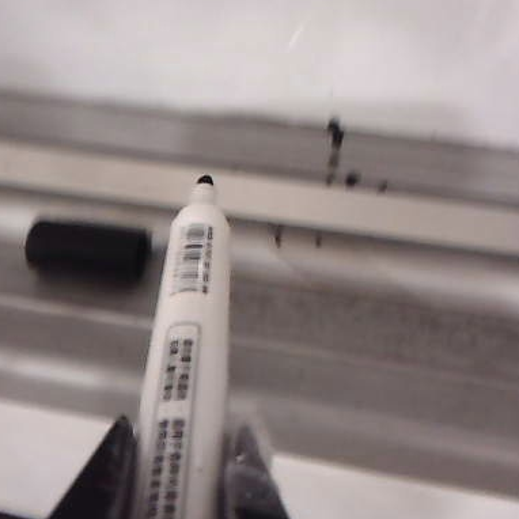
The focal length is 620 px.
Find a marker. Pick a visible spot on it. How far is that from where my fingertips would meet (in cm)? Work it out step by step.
Where the fingertips would meet: pixel (174, 443), depth ≈ 9.6 cm
Marker: pixel (184, 402), depth ≈ 9.9 cm
Forward = object depth − fingertip depth = 9.9 − 9.6 = 0.3 cm
Right of the fingertips ≈ 0.1 cm
Down from the fingertips ≈ -0.5 cm
Total distance = √(forward² + right² + down²) = √(0.3² + 0.1² + (-0.5)²) = 0.6 cm
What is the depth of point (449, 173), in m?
0.17
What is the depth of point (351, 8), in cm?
15.4
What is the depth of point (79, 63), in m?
0.18
